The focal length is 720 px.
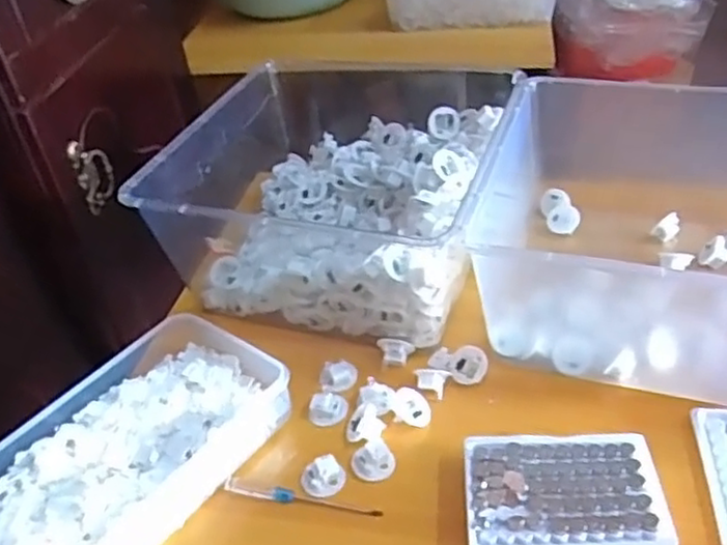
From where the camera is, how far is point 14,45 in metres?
0.69

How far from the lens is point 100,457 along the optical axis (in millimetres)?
567

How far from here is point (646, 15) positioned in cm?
123.1

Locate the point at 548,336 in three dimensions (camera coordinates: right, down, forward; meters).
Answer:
(0.158, 0.054, 0.609)

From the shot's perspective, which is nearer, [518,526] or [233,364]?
[518,526]

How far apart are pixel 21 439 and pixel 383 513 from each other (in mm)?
285

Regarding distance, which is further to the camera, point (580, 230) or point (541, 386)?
point (580, 230)

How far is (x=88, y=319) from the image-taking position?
2.829 feet

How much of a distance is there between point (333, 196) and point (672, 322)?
0.35m

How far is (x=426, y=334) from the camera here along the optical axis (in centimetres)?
61.4

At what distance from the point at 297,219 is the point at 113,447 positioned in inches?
11.14

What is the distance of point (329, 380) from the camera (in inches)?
24.12

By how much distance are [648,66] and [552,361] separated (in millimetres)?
891

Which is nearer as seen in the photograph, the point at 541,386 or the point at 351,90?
the point at 541,386

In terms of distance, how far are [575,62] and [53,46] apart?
3.085 ft

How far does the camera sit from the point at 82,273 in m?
0.84

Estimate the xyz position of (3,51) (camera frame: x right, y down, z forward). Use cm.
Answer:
(-33.5, -20.6, 67.9)

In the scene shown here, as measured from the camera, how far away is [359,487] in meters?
0.54

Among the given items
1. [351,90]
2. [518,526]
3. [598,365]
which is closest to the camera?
[518,526]

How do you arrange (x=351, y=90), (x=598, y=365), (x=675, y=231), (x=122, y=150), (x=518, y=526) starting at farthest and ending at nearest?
1. (x=351, y=90)
2. (x=122, y=150)
3. (x=675, y=231)
4. (x=598, y=365)
5. (x=518, y=526)

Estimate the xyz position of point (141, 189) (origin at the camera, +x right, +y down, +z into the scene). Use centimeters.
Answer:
(-19.3, -7.3, 63.3)

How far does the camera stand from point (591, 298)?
0.63 m

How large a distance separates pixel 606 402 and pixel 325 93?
125.7cm
